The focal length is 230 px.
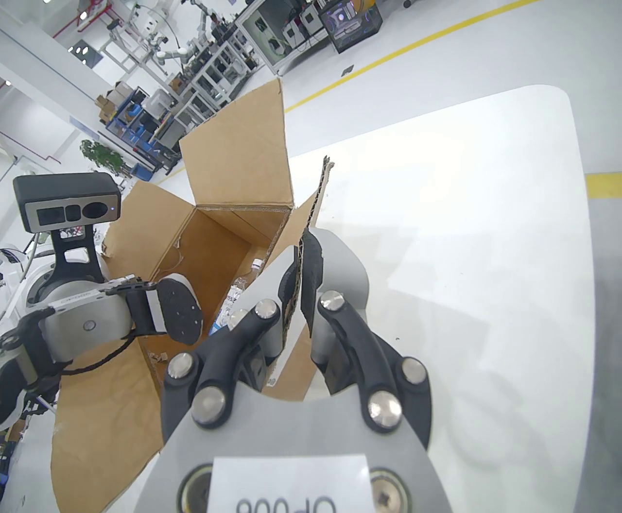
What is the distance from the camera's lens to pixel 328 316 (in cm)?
8.0

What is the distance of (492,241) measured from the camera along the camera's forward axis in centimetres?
25.3

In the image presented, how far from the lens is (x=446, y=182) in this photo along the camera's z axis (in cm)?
32.0

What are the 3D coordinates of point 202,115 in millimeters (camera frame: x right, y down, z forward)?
(-1907, -2537, 4385)

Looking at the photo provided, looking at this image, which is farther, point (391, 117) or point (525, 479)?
point (391, 117)

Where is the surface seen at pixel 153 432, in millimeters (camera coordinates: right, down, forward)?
(-141, 174, 210)

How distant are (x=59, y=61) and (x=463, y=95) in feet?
21.30

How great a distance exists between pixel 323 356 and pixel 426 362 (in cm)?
21.3

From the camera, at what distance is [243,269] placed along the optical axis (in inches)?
20.06

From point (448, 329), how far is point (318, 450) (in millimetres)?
250

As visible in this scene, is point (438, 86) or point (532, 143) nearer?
point (532, 143)

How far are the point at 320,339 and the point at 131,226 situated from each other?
452mm

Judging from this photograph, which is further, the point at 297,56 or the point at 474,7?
the point at 297,56

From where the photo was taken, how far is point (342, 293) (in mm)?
96

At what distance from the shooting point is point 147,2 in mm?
4343

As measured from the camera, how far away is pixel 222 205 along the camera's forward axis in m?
0.38

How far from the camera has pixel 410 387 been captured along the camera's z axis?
63mm

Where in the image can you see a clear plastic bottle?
(237,291)
